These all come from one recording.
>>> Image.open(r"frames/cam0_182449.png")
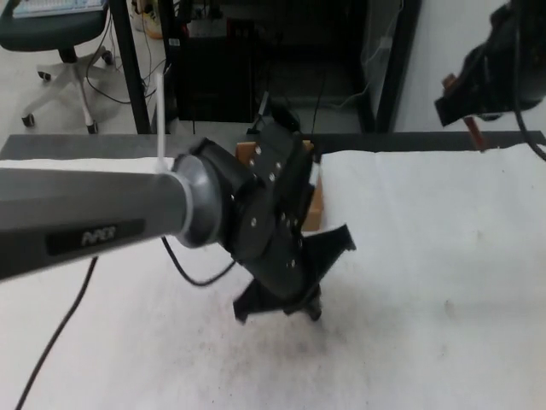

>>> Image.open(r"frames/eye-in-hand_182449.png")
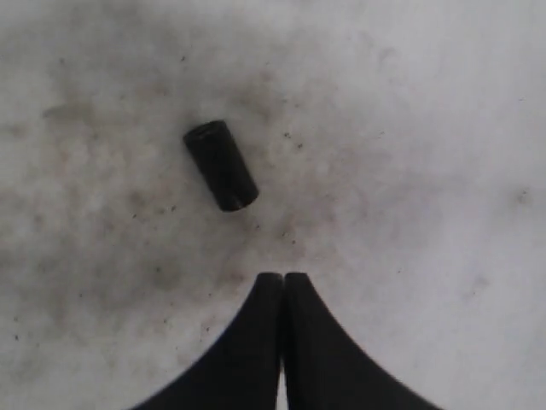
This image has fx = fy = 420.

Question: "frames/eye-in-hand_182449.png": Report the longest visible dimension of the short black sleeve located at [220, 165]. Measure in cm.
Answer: 3.6

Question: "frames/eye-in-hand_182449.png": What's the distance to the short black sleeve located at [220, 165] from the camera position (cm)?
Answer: 15.8

